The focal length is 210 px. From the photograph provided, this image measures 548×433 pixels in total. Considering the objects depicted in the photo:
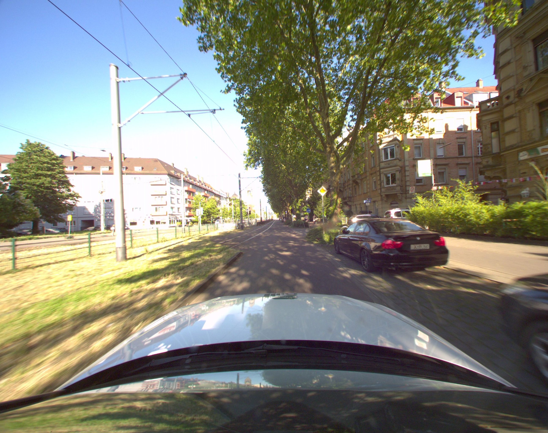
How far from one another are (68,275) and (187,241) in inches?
372

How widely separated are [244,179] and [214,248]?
59.6ft

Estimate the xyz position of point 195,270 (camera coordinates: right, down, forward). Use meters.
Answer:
(-2.50, 1.66, 6.24)

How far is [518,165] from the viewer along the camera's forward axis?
507 inches

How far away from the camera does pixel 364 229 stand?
20.6 ft

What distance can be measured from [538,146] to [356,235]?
47.7 ft

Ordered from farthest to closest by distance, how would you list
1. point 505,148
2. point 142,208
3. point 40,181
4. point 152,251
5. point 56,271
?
point 142,208 > point 40,181 > point 505,148 > point 152,251 > point 56,271

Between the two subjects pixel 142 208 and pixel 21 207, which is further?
pixel 142 208

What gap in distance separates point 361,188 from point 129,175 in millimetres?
59510

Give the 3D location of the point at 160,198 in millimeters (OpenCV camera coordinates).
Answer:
(-33377, -4800, 58186)

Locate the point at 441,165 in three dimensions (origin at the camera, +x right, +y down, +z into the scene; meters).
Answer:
(22.08, -6.67, 27.72)

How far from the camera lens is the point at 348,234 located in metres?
6.97

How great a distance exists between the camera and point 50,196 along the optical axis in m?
35.5

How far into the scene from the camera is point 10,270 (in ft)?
23.1

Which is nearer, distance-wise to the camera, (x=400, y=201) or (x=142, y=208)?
(x=400, y=201)

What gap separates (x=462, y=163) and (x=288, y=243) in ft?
97.4

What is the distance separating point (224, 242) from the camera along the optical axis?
14354 millimetres

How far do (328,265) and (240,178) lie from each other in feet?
75.7

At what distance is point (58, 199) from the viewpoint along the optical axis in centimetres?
3676

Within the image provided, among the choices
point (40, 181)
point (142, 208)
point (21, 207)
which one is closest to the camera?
point (21, 207)

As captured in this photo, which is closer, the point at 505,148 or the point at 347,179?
the point at 505,148

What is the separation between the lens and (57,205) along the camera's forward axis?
3735 centimetres

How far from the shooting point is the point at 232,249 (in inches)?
409
